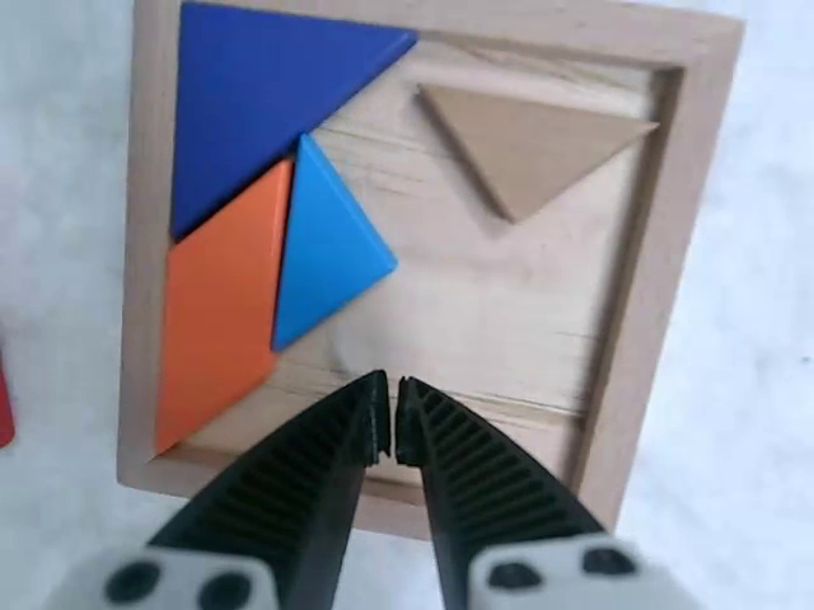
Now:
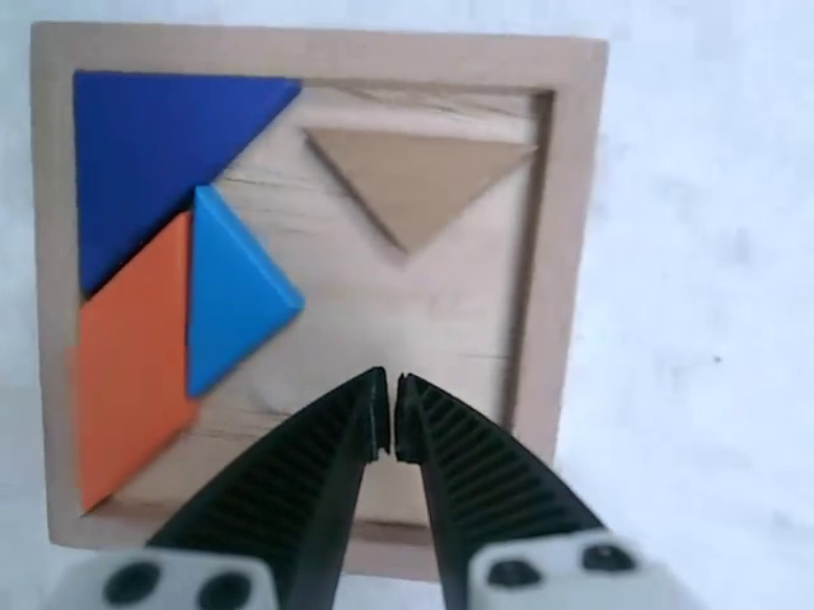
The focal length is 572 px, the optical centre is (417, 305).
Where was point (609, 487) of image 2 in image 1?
[683, 477]
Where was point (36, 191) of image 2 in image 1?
[131, 124]
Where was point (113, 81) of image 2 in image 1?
[225, 16]
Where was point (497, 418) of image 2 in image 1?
[581, 397]
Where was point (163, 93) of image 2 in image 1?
[276, 33]
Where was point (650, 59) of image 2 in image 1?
[786, 44]
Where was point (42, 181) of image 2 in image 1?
[139, 114]
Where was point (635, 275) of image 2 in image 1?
[741, 266]
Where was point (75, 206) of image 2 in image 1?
[172, 144]
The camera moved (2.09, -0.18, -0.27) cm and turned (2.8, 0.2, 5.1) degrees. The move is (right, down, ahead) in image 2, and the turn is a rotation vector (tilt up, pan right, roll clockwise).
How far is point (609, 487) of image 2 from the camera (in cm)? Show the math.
Match in image 1: (683, 477)
Lens distortion: small
Without the rotation = (683, 477) rotated by (-2.8, -0.2, -5.1) degrees = (700, 483)
Disparity in x = 700 - 609 = 91 px
Pixels from centre = 700 - 417 = 283 px
Depth = (focal length × move right - pixels from centre × move ahead) / disparity = (572 × 2.09 - 283 × (-0.27)) / 91 = (1195.48 - (-76.41)) / 91 = 1271.89 / 91 = 14.0 cm
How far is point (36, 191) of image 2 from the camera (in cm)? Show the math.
Match in image 1: (131, 124)
Lens distortion: small
Without the rotation = (131, 124) rotated by (-2.8, -0.2, -5.1) degrees = (119, 180)
Disparity in x = 119 - 36 = 83 px
Pixels from centre = 119 - 417 = -298 px
Depth = (focal length × move right - pixels from centre × move ahead) / disparity = (572 × 2.09 - (-298) × (-0.27)) / 83 = (1195.48 - 80.46) / 83 = 1115.02 / 83 = 13.4 cm
